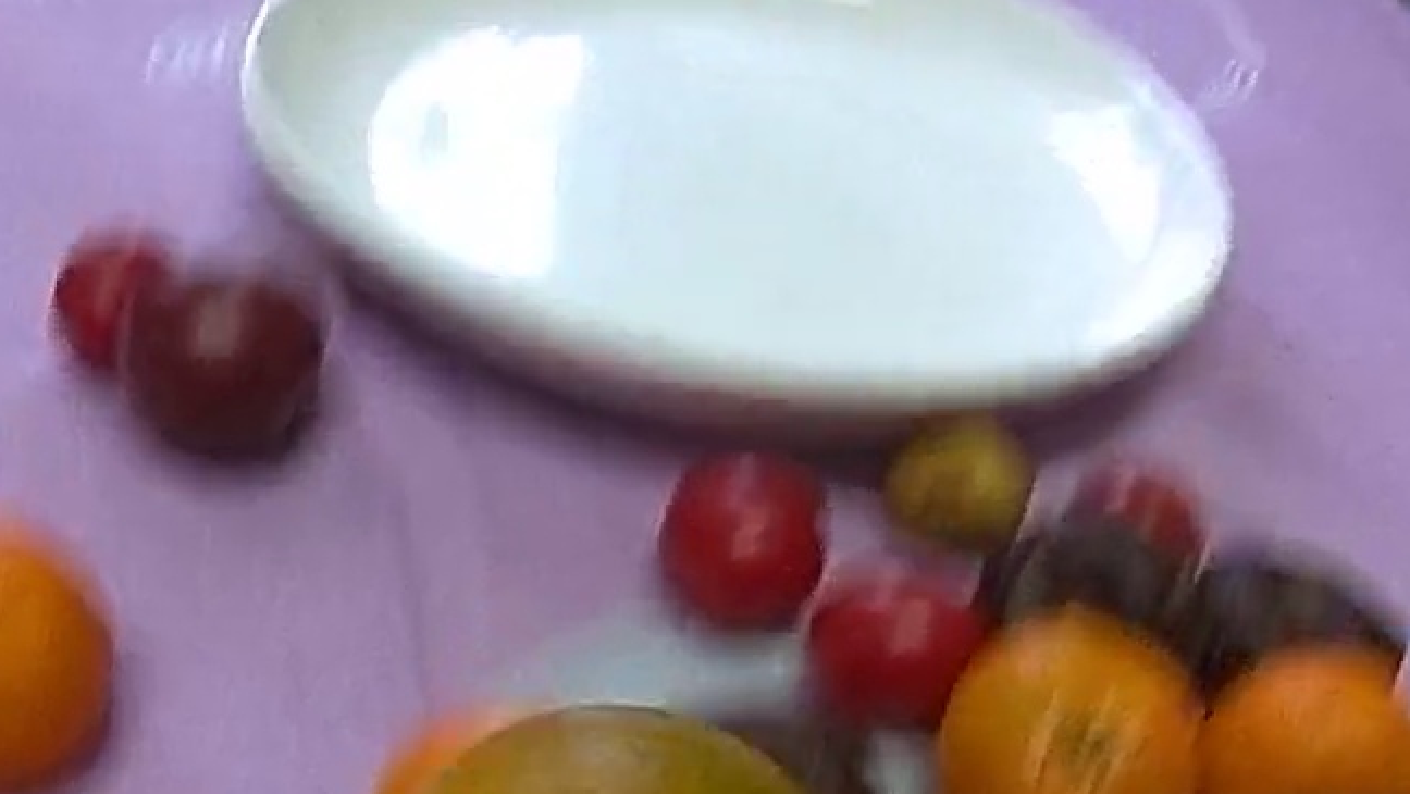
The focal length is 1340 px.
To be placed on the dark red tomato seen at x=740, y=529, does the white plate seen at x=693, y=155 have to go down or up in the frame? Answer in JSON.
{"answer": "down"}
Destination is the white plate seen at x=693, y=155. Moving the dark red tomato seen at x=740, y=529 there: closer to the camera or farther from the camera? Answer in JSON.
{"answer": "farther"}
